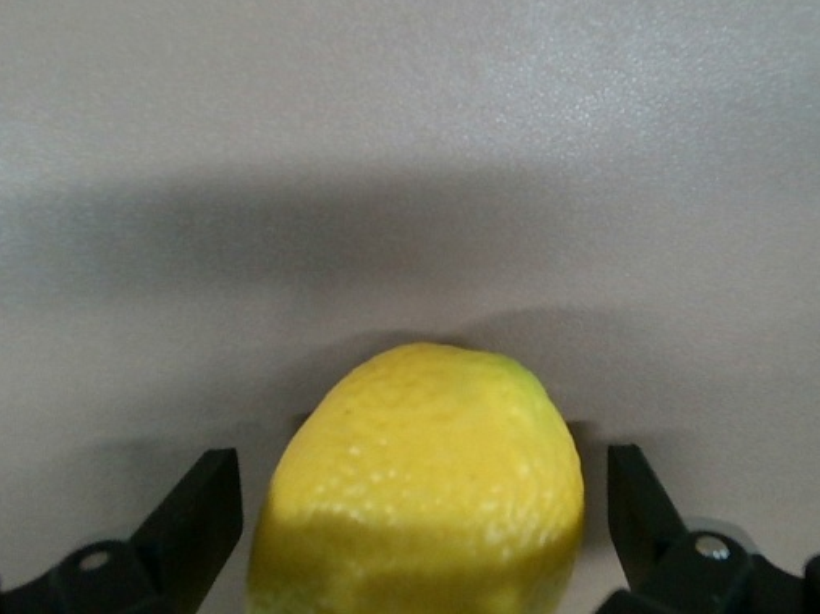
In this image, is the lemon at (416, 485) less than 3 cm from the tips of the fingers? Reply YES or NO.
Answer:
NO
